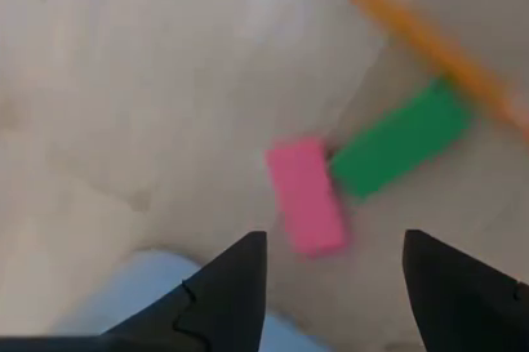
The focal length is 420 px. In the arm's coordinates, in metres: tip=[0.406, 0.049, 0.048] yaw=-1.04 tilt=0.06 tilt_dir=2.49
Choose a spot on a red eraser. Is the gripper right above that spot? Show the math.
Red eraser: at (297, 160)
Where the gripper would land: (333, 184)
Offset right in the picture ~ -0.013 m
Offset up in the picture ~ 0.009 m
Picture right, in the arm's axes = (cos(yaw), sin(yaw)) = (cos(-1.04), sin(-1.04)) = (0.506, -0.862)
Picture up, in the arm's axes = (-sin(yaw), cos(yaw)) = (0.862, 0.506)
Move = offset right * picture right + offset up * picture up = -0.013 * (0.506, -0.862) + 0.009 * (0.862, 0.506) = (0.001, 0.016) m
Target = tip + move = (0.406, 0.049) + (0.001, 0.016) = (0.407, 0.065) m
Distance to move = sqrt(0.001**2 + 0.016**2) = 0.016 m
Lined up (within 0.02 m)? 0.016 < 0.02, so yes
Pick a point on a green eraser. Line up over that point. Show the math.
Green eraser: at (408, 137)
Where the gripper would land: (333, 184)
Offset right in the picture ~ 0.026 m
Offset up in the picture ~ 0.018 m
Picture right, in the arm's axes = (cos(yaw), sin(yaw)) = (cos(-1.04), sin(-1.04)) = (0.506, -0.862)
Picture up, in the arm's axes = (-sin(yaw), cos(yaw)) = (0.862, 0.506)
Move = offset right * picture right + offset up * picture up = 0.026 * (0.506, -0.862) + 0.018 * (0.862, 0.506) = (0.029, -0.013) m
Target = tip + move = (0.406, 0.049) + (0.029, -0.013) = (0.435, 0.036) m
Distance to move = sqrt(0.029**2 + (-0.013)**2) = 0.032 m
Already lined up (within 0.02 m)? 0.032 >= 0.02, so no
